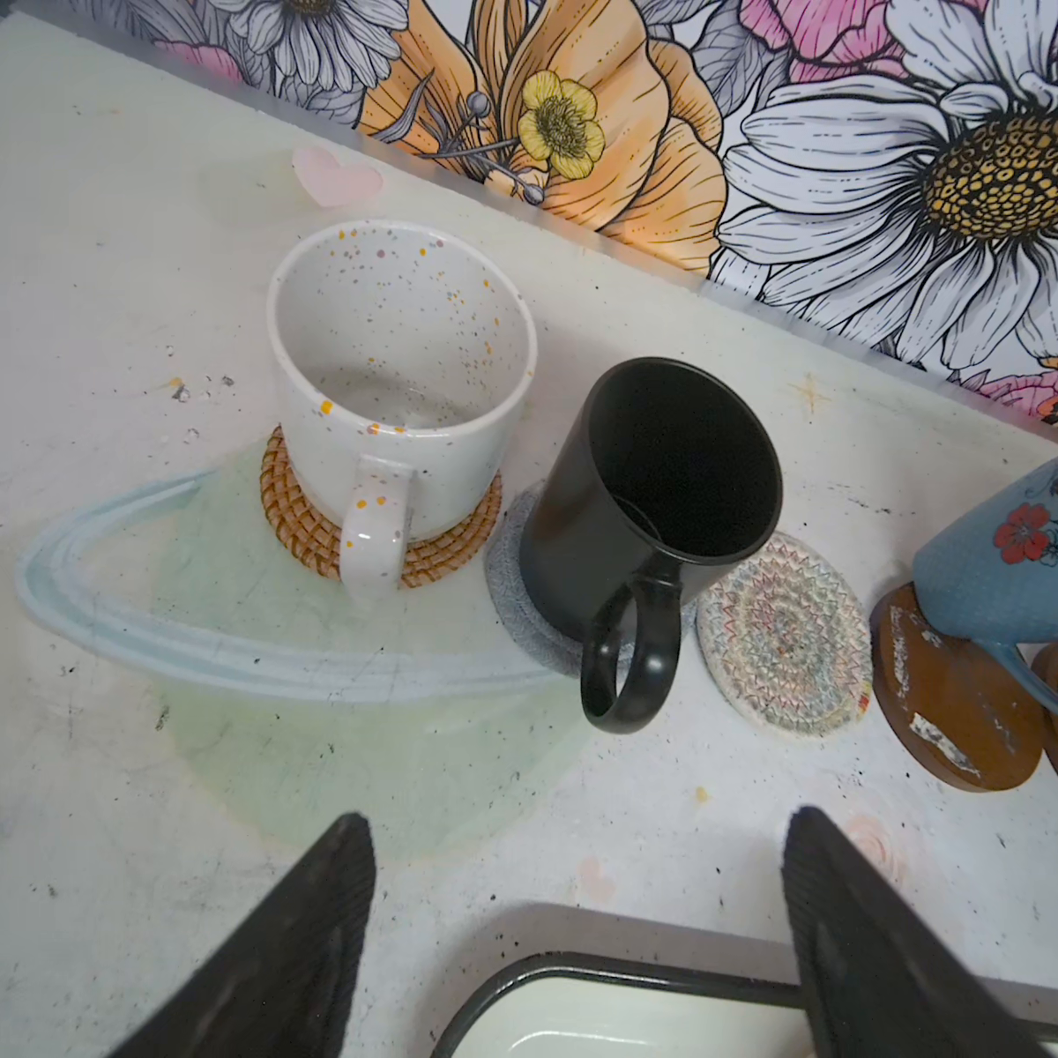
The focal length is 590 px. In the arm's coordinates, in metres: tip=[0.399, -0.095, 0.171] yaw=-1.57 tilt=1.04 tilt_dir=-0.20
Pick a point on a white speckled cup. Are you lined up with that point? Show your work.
White speckled cup: pixel (398, 367)
Where the gripper would land if it went straight down: (444, 879)
Offset right in the picture ≈ -0.047 m
Offset up in the picture ≈ 0.193 m
Picture right, in the arm's axes = (cos(yaw), sin(yaw)) = (cos(-1.57), sin(-1.57)) = (0.001, -1.000)
Picture up, in the arm's axes = (-sin(yaw), cos(yaw)) = (1.000, 0.001)
Move = offset right × picture right + offset up × picture up = -0.047 × (0.001, -1.000) + 0.193 × (1.000, 0.001) = (0.193, 0.047) m
Goal = tip + move = (0.399, -0.095) + (0.193, 0.047) = (0.592, -0.048) m
Length of the move = √(0.193² + 0.047²) = 0.199 m
Lined up (within 0.02 m)? 0.199 ≥ 0.02, so no
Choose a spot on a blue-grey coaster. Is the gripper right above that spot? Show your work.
Blue-grey coaster: pixel (537, 630)
Where the gripper would land if it went straight down: (444, 879)
Offset right in the picture ≈ 0.031 m
Offset up in the picture ≈ 0.092 m
Picture right, in the arm's axes = (cos(yaw), sin(yaw)) = (cos(-1.57), sin(-1.57)) = (0.001, -1.000)
Picture up, in the arm's axes = (-sin(yaw), cos(yaw)) = (1.000, 0.001)
Move = offset right × picture right + offset up × picture up = 0.031 × (0.001, -1.000) + 0.092 × (1.000, 0.001) = (0.092, -0.031) m
Goal = tip + move = (0.399, -0.095) + (0.092, -0.031) = (0.491, -0.126) m
Length of the move = √(0.092² + (-0.031)²) = 0.097 m
Lined up (within 0.02 m)? 0.097 ≥ 0.02, so no
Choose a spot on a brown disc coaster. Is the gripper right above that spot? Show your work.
Brown disc coaster: pixel (949, 709)
Where the gripper would land if it went straight down: (444, 879)
Offset right in the picture ≈ 0.257 m
Offset up in the picture ≈ 0.072 m
Picture right, in the arm's axes = (cos(yaw), sin(yaw)) = (cos(-1.57), sin(-1.57)) = (0.001, -1.000)
Picture up, in the arm's axes = (-sin(yaw), cos(yaw)) = (1.000, 0.001)
Move = offset right × picture right + offset up × picture up = 0.257 × (0.001, -1.000) + 0.072 × (1.000, 0.001) = (0.072, -0.257) m
Goal = tip + move = (0.399, -0.095) + (0.072, -0.257) = (0.471, -0.352) m
Length of the move = √(0.072² + (-0.257)²) = 0.267 m
Lined up (within 0.02 m)? 0.267 ≥ 0.02, so no
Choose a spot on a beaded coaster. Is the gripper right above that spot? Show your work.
Beaded coaster: pixel (782, 635)
Where the gripper would land if it went straight down: (444, 879)
Offset right in the picture ≈ 0.162 m
Offset up in the picture ≈ 0.102 m
Picture right, in the arm's axes = (cos(yaw), sin(yaw)) = (cos(-1.57), sin(-1.57)) = (0.001, -1.000)
Picture up, in the arm's axes = (-sin(yaw), cos(yaw)) = (1.000, 0.001)
Move = offset right × picture right + offset up × picture up = 0.162 × (0.001, -1.000) + 0.102 × (1.000, 0.001) = (0.102, -0.162) m
Goal = tip + move = (0.399, -0.095) + (0.102, -0.162) = (0.501, -0.257) m
Length of the move = √(0.102² + (-0.162)²) = 0.191 m
Lined up (within 0.02 m)? 0.191 ≥ 0.02, so no
